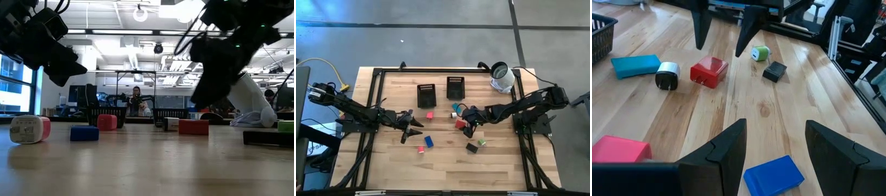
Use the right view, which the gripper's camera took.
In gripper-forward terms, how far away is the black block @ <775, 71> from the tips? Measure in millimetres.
284 millimetres
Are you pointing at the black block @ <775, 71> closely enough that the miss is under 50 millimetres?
Yes
